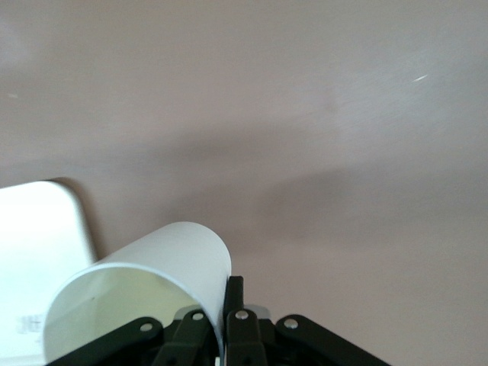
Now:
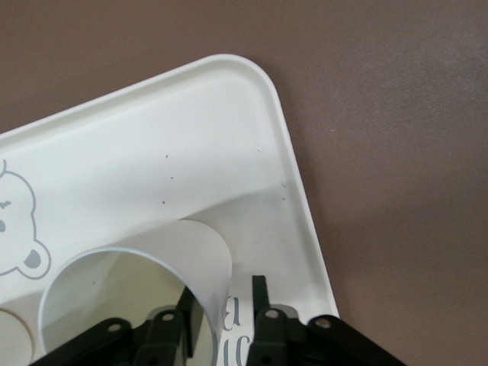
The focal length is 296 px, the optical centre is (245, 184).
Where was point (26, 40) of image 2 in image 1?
out of view
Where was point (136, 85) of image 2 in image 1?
[3, 189]
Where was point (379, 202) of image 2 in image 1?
hidden
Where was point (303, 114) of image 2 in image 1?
[99, 214]
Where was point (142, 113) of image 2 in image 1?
[11, 202]
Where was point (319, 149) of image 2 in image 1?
[108, 234]
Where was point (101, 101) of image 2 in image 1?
out of view
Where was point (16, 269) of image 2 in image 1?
out of view
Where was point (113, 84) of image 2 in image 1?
out of view
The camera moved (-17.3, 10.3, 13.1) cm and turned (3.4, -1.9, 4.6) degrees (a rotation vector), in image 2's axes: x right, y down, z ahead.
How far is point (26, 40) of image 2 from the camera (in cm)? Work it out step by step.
Match in image 1: out of view, so can't triangulate
Depth by eye ≈ 19.9 cm
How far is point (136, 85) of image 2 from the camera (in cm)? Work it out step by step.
Match in image 1: (3, 189)
Lens distortion: small
With the camera's turn undone = (3, 189) rotated by (-3.4, 1.9, -4.6) degrees = (20, 225)
Parallax in y = 225 - 85 = 140 px
Pixels from centre = 225 - 184 = 41 px
Depth = (focal length * move down - pixels from centre * move ahead) / parallax = (296 * 10.3 - 41 * 13.1) / 140 = (3048.8 - 537.1) / 140 = 2511.7 / 140 = 17.9 cm
